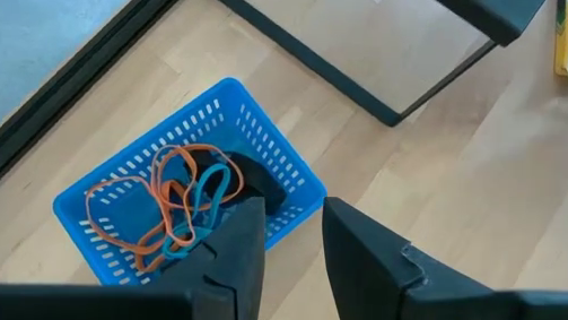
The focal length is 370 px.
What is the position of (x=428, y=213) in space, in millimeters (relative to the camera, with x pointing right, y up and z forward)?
(121, -44, 316)

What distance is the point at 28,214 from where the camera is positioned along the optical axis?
0.918ft

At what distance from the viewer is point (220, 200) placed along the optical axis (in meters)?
0.267

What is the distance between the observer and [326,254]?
3.85 inches

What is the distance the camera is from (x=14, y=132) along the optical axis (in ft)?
0.908

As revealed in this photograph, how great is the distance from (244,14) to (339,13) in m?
0.090

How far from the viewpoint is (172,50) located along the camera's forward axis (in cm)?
32.1

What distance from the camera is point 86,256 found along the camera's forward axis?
22.6cm

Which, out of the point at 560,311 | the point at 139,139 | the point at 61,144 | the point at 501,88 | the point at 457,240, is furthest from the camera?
the point at 501,88

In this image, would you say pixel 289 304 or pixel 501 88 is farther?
pixel 501 88

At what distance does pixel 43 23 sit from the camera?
100.1cm

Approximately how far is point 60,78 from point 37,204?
0.343 ft

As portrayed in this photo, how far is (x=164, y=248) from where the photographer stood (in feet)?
0.845

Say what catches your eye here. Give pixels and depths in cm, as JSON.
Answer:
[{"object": "blue tray", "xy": [125, 198], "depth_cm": 28.6}]

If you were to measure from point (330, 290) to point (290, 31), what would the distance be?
0.228m

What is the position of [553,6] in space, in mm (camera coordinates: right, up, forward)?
(266, 152, 374)

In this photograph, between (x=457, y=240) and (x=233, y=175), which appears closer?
(x=233, y=175)

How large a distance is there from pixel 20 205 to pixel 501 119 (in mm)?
421
